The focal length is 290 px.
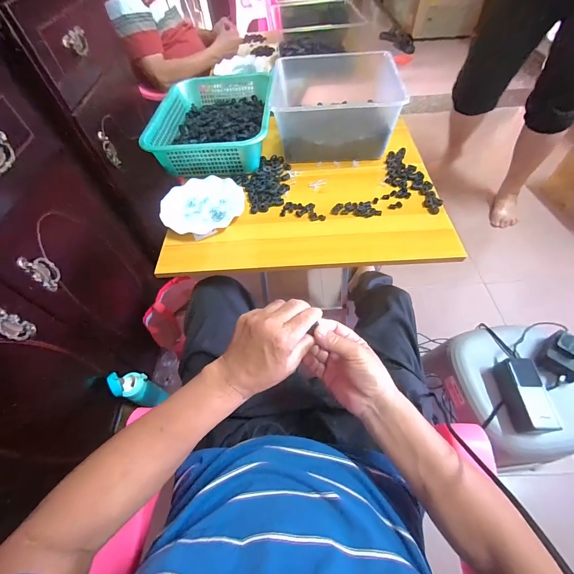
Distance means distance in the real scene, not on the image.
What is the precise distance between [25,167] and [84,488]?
56.6 centimetres

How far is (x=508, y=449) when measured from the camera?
553 mm

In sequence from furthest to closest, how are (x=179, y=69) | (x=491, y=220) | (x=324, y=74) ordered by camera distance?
(x=491, y=220) → (x=179, y=69) → (x=324, y=74)

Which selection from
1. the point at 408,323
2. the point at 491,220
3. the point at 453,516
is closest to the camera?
the point at 453,516

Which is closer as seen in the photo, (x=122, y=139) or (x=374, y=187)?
(x=374, y=187)

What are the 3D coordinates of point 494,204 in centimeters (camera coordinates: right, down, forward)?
(89.2, -35.4, 126.6)

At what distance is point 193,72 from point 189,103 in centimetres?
34.4

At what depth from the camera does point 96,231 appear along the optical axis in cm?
73.3

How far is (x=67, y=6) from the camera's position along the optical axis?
60.7cm

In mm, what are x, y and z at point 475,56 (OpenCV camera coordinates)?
(632, -775, 988)

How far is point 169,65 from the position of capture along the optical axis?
41.35 inches

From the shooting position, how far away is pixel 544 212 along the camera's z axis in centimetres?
130.8

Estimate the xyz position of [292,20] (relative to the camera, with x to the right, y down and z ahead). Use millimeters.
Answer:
(23, -1040, 1150)

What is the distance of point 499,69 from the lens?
96.5cm

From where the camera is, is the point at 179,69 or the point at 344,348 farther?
the point at 179,69

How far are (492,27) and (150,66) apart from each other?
1.118 meters

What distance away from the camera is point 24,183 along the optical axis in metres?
0.544

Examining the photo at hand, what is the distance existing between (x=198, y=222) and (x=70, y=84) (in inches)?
15.23

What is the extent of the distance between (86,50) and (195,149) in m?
0.311

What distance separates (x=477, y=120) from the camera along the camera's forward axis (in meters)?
1.220

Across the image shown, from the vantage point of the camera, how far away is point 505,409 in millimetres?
576

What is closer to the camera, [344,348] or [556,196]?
[344,348]

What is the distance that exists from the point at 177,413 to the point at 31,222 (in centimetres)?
50.8
